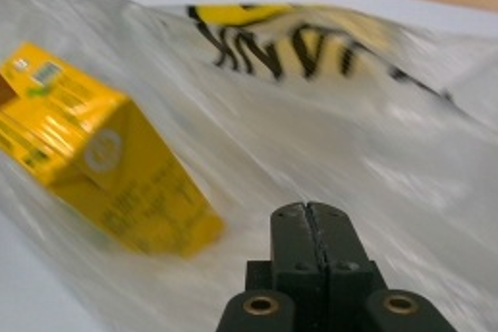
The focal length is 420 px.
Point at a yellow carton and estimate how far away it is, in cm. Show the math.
Pixel: (64, 124)
Endpoints: (66, 199), (138, 108)
Span in the image = sqrt((138 - 66)^2 + (199 - 108)^2) = 116 px
Actual span: about 3.9 cm
Depth = focal length * actual span / span in the image = 420 * 3.9 / 116 = 14.1 cm
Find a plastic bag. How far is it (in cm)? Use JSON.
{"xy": [323, 105], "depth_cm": 25.7}
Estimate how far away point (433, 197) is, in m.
0.215
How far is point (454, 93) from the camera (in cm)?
24.2
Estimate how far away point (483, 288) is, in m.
0.190
